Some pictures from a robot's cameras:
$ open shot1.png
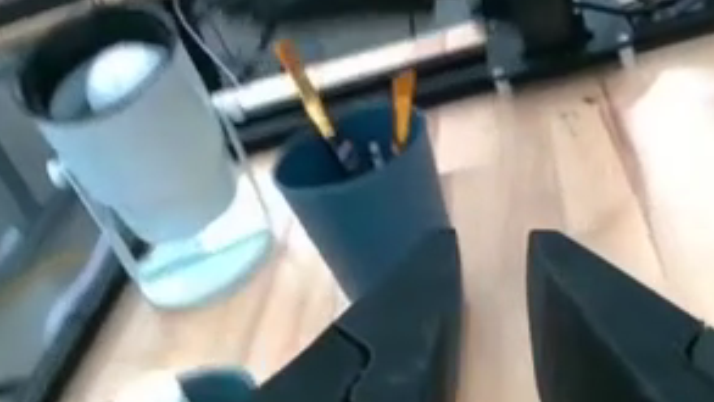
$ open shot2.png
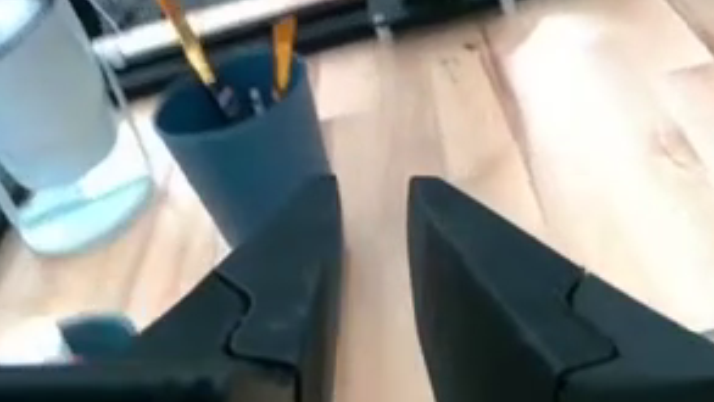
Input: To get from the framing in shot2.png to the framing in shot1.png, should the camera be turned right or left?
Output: left
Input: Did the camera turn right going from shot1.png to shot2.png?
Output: yes
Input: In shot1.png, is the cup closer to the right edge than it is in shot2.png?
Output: yes
